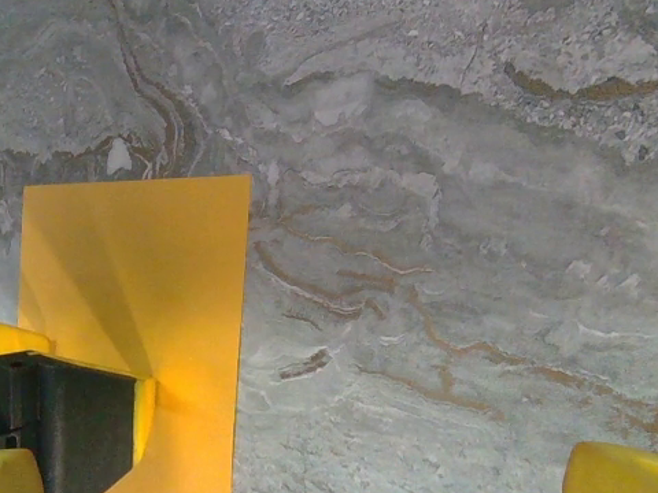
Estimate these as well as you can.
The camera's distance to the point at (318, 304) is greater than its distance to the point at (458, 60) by 25 mm.
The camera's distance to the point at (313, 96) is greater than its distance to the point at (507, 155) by 41 mm.
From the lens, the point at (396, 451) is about 165 mm away.
